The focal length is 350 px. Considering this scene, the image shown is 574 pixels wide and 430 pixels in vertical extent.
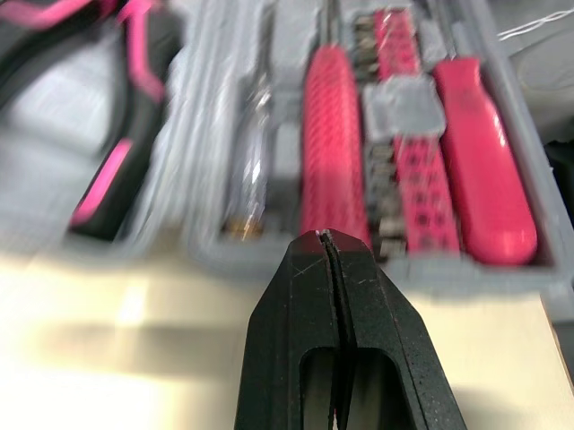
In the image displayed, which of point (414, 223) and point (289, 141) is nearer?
point (414, 223)

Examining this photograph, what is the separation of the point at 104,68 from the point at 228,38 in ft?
0.179

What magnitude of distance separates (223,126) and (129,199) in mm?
46

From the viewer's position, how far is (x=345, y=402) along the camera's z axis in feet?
0.206

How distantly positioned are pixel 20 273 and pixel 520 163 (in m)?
0.173

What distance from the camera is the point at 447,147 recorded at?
0.127m

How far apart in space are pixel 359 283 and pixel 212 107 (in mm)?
101

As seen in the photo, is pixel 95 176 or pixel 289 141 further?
pixel 289 141

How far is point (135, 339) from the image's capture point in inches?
4.22

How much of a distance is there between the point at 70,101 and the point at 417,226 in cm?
13.6

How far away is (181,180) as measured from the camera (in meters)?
0.119

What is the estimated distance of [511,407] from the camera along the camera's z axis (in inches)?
3.99

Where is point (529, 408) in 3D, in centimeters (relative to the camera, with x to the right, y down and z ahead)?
(7.1, 5.8, 10.2)

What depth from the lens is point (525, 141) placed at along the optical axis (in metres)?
0.125

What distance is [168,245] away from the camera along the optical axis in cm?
11.5

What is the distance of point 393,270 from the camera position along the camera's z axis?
0.108 m

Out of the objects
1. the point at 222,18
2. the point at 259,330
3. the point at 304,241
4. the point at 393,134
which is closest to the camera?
the point at 259,330

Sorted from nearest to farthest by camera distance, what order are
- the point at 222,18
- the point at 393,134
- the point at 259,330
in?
the point at 259,330
the point at 393,134
the point at 222,18

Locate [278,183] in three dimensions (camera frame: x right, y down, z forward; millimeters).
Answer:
(-3, -10, 125)

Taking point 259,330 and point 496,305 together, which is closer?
point 259,330

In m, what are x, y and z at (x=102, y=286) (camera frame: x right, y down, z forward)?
(-0.059, 0.024, 0.113)

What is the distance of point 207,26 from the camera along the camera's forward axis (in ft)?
0.529

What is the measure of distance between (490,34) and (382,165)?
8.6 cm
